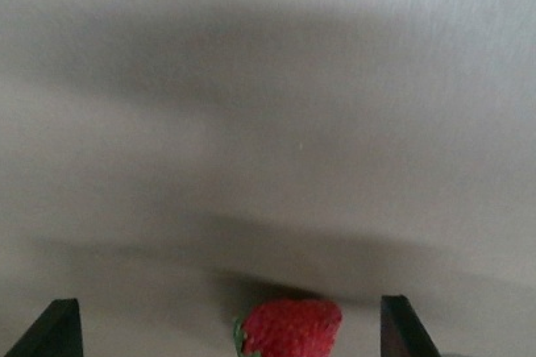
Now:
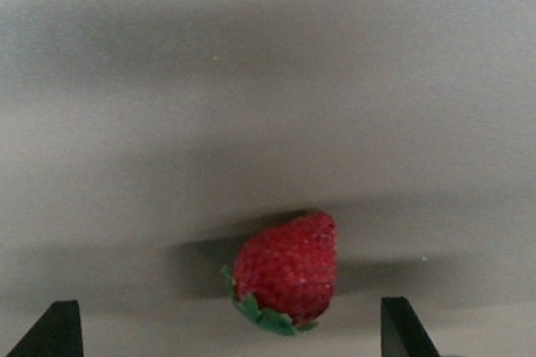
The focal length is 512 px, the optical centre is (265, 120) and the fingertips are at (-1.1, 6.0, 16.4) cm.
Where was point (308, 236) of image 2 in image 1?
[319, 321]
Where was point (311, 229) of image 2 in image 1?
[323, 315]
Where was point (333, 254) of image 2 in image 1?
[332, 343]
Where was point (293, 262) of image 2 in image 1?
[301, 340]
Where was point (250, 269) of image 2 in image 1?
[264, 331]
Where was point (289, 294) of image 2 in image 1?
out of view
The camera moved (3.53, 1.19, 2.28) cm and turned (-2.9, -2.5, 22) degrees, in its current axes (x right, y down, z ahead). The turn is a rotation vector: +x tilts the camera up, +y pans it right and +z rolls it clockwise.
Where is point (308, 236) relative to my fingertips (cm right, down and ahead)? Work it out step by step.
In image 1: (319, 321)
Lens distortion: small
With the camera's turn undone = (319, 321) rotated by (2.9, 2.5, -22) degrees = (406, 255)
Parallax in x = 406 - 308 = 98 px
Pixels from centre = 406 - 265 = 141 px
Depth = (focal length × move right - pixels from centre × move ahead) / parallax = (512 × 3.53 - 141 × 2.28) / 98 = (1807.36 - 321.48) / 98 = 1485.88 / 98 = 15.2 cm
Right of the camera = (x - centre x) × depth / focal length = (308 - 265) × 15.2 / 512 = 1.3 cm
Down from the camera = (y - centre y) × depth / focal length = (236 - 120) × 15.2 / 512 = 3.4 cm
Offset = (right, down, depth) - fingertips = (1.3, 3.4, 15.2) - (-1.1, 6.0, 16.4) = (2.4, -2.6, -1.2) cm
Would the fingertips close on that exact spot? no
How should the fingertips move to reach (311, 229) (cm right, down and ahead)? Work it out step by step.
In image 1: (323, 315)
Lens distortion: small
With the camera's turn undone = (323, 315) rotated by (2.9, 2.5, -22) degrees = (408, 248)
Parallax in x = 408 - 311 = 97 px
Pixels from centre = 408 - 265 = 143 px
Depth = (focal length × move right - pixels from centre × move ahead) / parallax = (512 × 3.53 - 143 × 2.28) / 97 = (1807.36 - 326.04) / 97 = 1481.32 / 97 = 15.3 cm
Right of the camera = (x - centre x) × depth / focal length = (311 - 265) × 15.3 / 512 = 1.4 cm
Down from the camera = (y - centre y) × depth / focal length = (229 - 120) × 15.3 / 512 = 3.3 cm
Offset = (right, down, depth) - fingertips = (1.4, 3.3, 15.3) - (-1.1, 6.0, 16.4) = (2.5, -2.7, -1.1) cm
Would the fingertips close on that exact spot? no
